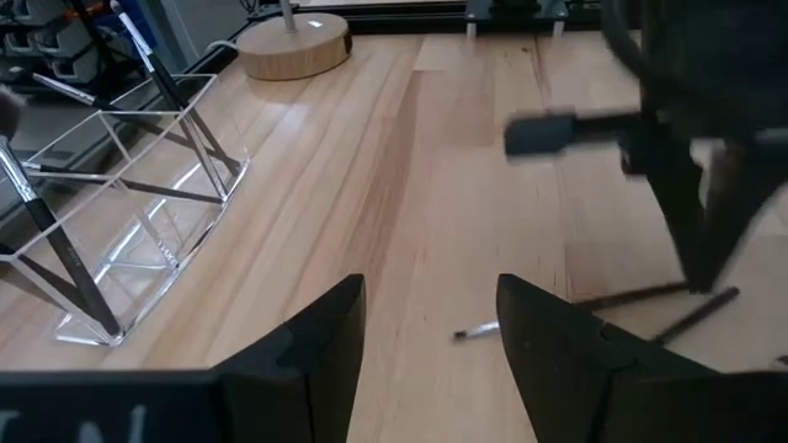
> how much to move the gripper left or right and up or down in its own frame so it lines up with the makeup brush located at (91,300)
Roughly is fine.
left by 0.18 m; down by 0.06 m
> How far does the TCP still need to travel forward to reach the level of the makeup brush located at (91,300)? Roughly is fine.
~0.09 m
